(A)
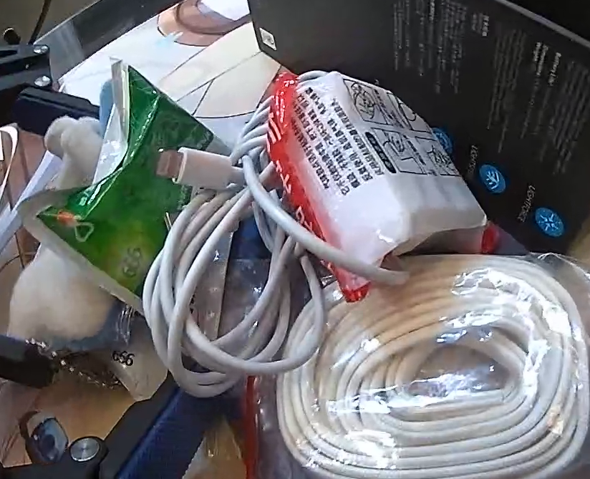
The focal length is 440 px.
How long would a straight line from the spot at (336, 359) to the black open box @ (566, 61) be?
approx 0.09 meters
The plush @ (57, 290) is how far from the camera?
0.11 meters from the camera.
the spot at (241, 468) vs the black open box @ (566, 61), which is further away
the spot at (241, 468)
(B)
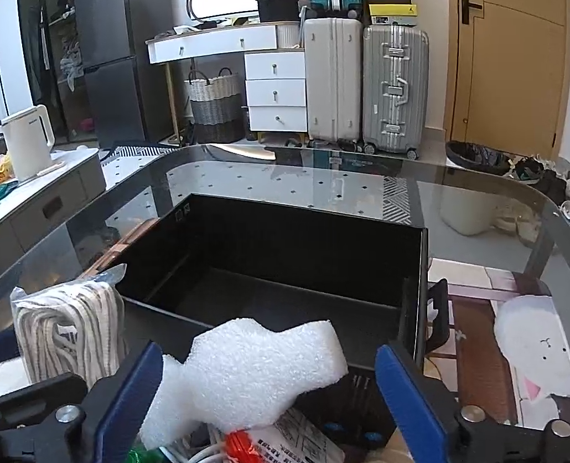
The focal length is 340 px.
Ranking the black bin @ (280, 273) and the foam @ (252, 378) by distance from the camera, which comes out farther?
It would be the black bin.
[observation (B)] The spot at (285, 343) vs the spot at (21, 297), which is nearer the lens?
Going with the spot at (285, 343).
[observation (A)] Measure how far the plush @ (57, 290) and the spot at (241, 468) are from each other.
I'd say 0.07 meters.
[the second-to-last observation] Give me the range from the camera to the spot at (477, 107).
I'd say 0.11 meters.
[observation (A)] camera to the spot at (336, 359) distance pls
About 0.11 meters.
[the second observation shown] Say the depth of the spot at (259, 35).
1.74 meters, roughly.
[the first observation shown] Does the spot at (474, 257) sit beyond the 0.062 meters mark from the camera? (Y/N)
Y
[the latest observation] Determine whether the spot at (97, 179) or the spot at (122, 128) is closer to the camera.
The nearer one is the spot at (97, 179).
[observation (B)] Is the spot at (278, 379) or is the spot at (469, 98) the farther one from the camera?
That would be the spot at (469, 98).
